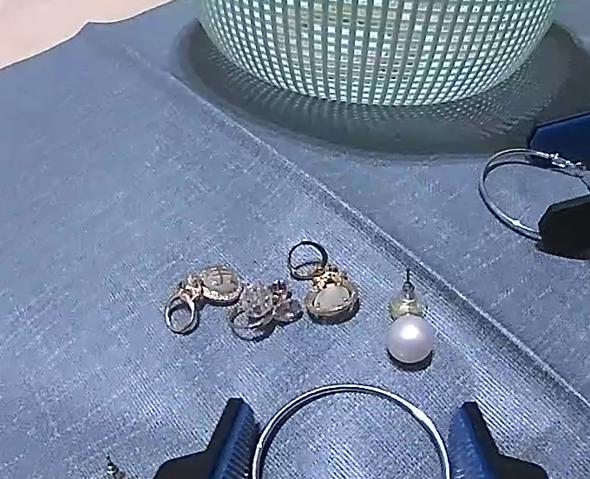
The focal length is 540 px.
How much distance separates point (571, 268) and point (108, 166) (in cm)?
16.5

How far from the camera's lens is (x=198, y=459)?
9.4cm

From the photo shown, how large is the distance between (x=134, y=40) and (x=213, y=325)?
0.186 meters

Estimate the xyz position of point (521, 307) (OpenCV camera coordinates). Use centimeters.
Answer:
(6.4, 1.9, 14.1)

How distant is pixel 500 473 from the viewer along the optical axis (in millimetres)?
85

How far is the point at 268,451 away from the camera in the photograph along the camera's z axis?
119mm

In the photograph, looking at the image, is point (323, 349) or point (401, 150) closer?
point (323, 349)

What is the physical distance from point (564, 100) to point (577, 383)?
142 millimetres

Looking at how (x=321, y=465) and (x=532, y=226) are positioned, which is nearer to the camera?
(x=321, y=465)

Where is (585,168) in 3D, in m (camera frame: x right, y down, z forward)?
(0.108, -0.029, 0.179)

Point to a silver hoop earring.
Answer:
(350, 472)

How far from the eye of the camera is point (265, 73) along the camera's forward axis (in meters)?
0.203

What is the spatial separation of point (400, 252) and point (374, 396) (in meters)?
0.047

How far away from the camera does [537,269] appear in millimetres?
150

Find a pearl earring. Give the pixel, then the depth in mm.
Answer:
(409, 337), 130 mm

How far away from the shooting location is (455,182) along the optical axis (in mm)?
176

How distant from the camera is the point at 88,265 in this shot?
16.0cm

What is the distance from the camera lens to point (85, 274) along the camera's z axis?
158 mm

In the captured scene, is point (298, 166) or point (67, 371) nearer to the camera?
point (67, 371)
